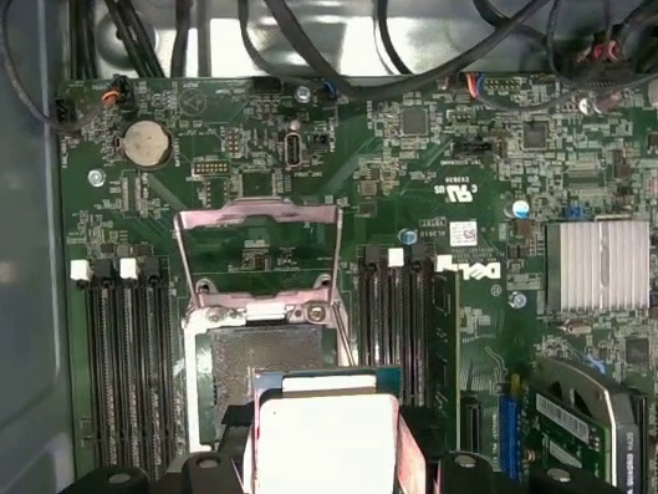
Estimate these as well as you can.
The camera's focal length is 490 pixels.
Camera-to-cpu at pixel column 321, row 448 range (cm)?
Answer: About 14.6 cm
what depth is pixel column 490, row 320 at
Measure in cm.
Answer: About 24.4 cm
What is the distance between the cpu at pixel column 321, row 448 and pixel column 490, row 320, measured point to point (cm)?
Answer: About 12.9 cm
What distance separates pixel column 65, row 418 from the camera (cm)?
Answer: About 22.0 cm
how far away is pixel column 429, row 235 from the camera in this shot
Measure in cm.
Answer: About 23.7 cm
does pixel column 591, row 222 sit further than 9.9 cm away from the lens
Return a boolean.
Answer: True
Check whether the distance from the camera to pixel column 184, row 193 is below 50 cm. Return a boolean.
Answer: True
